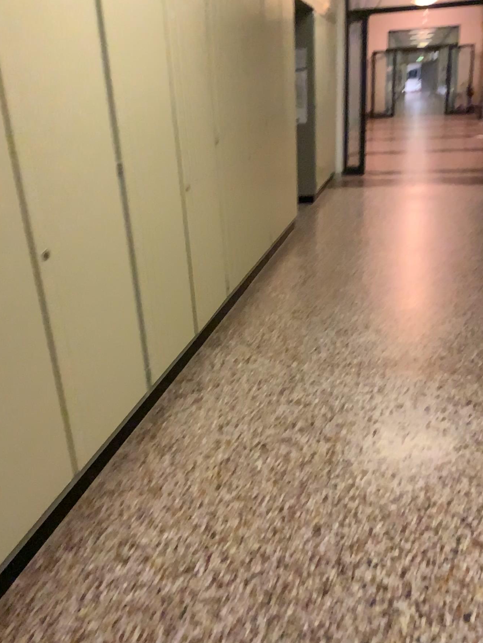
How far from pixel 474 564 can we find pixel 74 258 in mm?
1652

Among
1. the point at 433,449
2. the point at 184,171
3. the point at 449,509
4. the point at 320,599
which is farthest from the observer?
the point at 184,171

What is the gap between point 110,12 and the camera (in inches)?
83.1

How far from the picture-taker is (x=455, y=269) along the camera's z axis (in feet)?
14.9

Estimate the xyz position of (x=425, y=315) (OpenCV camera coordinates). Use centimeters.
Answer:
(119, -4, 376)

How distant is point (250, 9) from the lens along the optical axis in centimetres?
389

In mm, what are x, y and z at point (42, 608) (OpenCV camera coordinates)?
(-598, 860, 1766)

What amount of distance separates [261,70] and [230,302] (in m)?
1.76

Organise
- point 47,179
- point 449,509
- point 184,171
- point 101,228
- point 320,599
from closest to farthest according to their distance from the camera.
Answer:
point 320,599, point 47,179, point 449,509, point 101,228, point 184,171

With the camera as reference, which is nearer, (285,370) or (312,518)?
(312,518)

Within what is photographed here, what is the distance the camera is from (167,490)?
2.24 metres

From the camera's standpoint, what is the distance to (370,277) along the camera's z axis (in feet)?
15.0

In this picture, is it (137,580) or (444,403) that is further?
(444,403)

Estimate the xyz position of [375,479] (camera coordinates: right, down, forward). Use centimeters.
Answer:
(52, 61, 224)

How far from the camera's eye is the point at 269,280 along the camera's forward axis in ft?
15.3

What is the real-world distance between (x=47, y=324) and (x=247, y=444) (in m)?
1.03

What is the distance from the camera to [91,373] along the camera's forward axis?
2.19 meters

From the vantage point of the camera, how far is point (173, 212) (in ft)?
9.51

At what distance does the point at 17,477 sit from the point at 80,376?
1.45 feet

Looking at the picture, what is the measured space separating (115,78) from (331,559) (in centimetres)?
189

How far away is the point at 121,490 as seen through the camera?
2258 mm

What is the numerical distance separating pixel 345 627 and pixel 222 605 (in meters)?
0.36

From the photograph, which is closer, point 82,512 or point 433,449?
point 82,512
